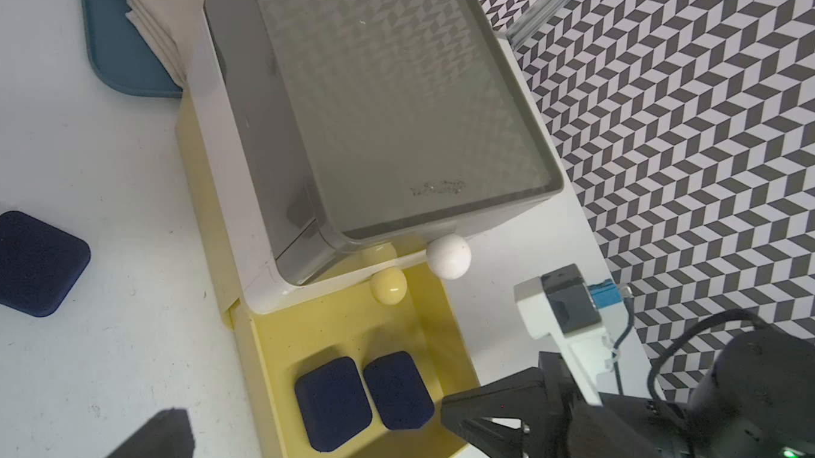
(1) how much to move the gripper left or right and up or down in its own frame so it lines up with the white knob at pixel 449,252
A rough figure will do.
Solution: It's 6 centimetres right and 6 centimetres down.
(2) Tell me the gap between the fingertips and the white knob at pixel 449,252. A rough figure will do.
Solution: I'd put it at 17 centimetres.
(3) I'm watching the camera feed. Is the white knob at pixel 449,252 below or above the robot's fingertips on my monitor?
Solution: In the image, the white knob at pixel 449,252 is above the robot's fingertips.
